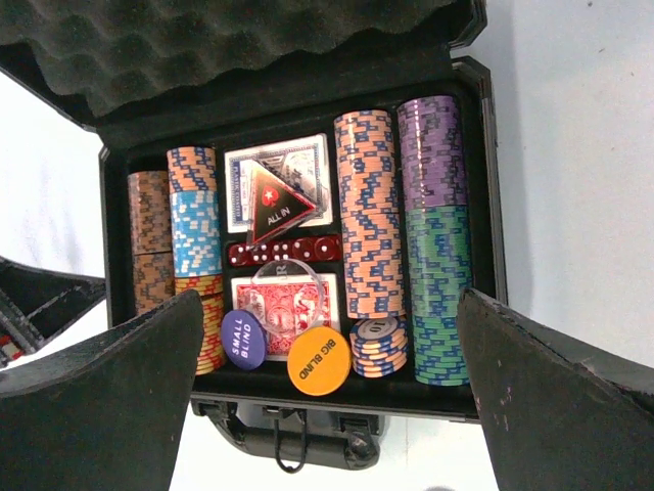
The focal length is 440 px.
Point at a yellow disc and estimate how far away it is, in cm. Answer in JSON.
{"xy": [319, 355], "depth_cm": 30.9}
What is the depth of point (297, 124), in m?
0.321
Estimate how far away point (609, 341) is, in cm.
27.1
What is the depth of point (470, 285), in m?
0.267
